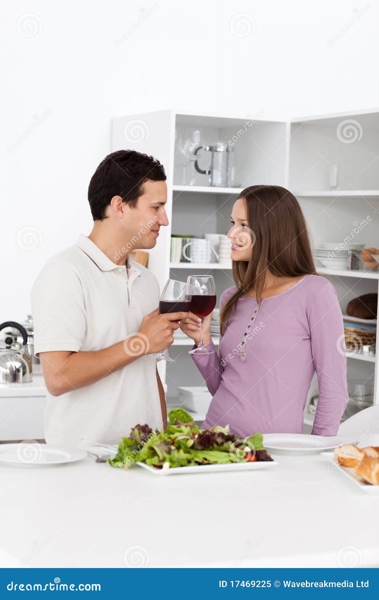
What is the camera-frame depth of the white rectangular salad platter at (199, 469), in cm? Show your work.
Edge pixels: (139, 466), (277, 464)
True size across the line of sight ~ 31.0 cm
Size in the image = sqrt((277 - 139)**2 + (466 - 464)**2) = 138 px
Focal length ~ 1540 px
Depth = focal length * true size / size in the image = 1540 * 31.0 / 138 = 345.9 cm
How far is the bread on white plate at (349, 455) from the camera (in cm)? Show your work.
Edge pixels: (334, 455), (364, 455)
True size across the line of sight ~ 6.8 cm
Size in the image = 364 - 334 = 30 px
Depth = focal length * true size / size in the image = 1540 * 6.8 / 30 = 349.1 cm
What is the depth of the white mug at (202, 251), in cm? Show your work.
Edge pixels: (182, 253), (217, 253)
True size across the line of sight ~ 12.7 cm
Size in the image = 217 - 182 = 35 px
Depth = focal length * true size / size in the image = 1540 * 12.7 / 35 = 558.8 cm
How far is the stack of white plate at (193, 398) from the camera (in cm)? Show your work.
Edge pixels: (178, 397), (212, 397)
True size across the line of sight ~ 12.3 cm
Size in the image = 212 - 178 = 34 px
Depth = focal length * true size / size in the image = 1540 * 12.3 / 34 = 557.1 cm
